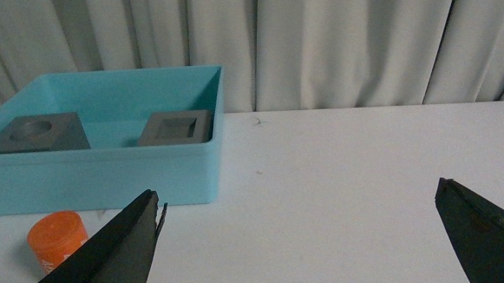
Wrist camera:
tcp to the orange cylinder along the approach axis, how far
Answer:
5.6 inches.
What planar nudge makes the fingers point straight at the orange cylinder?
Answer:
7.5 inches left and 7.2 inches down.
